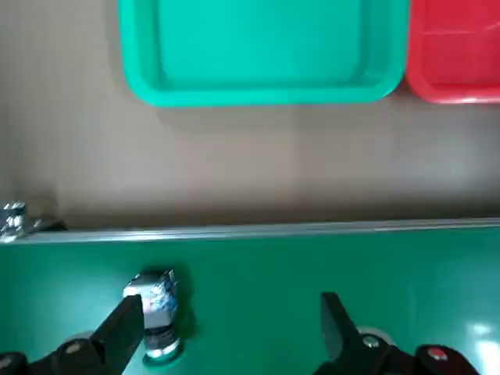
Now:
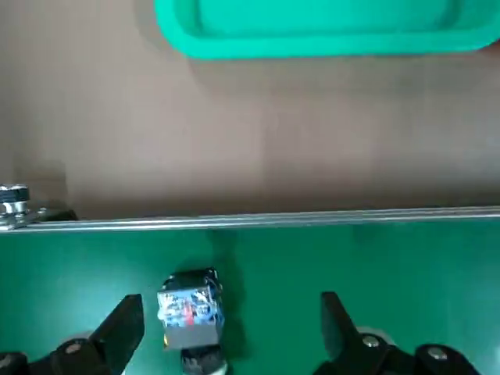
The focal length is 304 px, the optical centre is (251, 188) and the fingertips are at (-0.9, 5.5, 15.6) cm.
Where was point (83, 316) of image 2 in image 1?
[70, 316]
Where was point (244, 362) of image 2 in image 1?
[195, 339]
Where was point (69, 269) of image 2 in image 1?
[61, 274]
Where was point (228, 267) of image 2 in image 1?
[181, 268]
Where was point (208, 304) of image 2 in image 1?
[162, 296]
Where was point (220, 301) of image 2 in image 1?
[174, 294]
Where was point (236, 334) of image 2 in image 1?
[188, 319]
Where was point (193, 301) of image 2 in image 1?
[150, 294]
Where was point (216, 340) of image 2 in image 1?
[169, 322]
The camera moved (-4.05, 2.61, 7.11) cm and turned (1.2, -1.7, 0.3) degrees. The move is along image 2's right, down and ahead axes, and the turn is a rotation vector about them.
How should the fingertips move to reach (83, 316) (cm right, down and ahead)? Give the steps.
In image 1: (70, 316)
Lens distortion: small
With the camera's turn undone = (70, 316) rotated by (-1.2, 1.7, -0.3) degrees = (81, 322)
Parallax in y = 322 - 316 = 6 px, too small to triangulate
Depth by eye ≈ 21.8 cm
Right of the camera = (x - centre x) * depth / focal length = (83 - 251) * 21.8 / 304 = -12.0 cm
Down from the camera = (y - centre y) * depth / focal length = (316 - 188) * 21.8 / 304 = 9.2 cm
From the fingertips = (right, down, depth) - fingertips = (-12.0, 9.2, 21.8) - (-0.9, 5.5, 15.6) = (-11.1, 3.7, 6.2) cm
Is that point where the fingertips would close? no
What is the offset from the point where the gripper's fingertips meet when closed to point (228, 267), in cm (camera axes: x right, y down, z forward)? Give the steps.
In image 1: (181, 268)
Lens distortion: small
With the camera's turn undone = (181, 268) rotated by (-1.2, 1.7, -0.3) degrees = (190, 275)
Parallax in x = 190 - 228 = -38 px
Pixels from centre = 190 - 251 = -61 px
Depth = (focal length * move right - pixels from centre * move ahead) / parallax = (304 * (-4.05) - (-61) * 7.11) / (-38) = (-1231.2 - (-433.71)) / (-38) = -797.49 / (-38) = 21.0 cm
Right of the camera = (x - centre x) * depth / focal length = (228 - 251) * 21.0 / 304 = -1.6 cm
Down from the camera = (y - centre y) * depth / focal length = (267 - 188) * 21.0 / 304 = 5.5 cm
From the fingertips = (right, down, depth) - fingertips = (-1.6, 5.5, 21.0) - (-0.9, 5.5, 15.6) = (-0.7, 0.0, 5.4) cm
Is that point where the fingertips would close? no
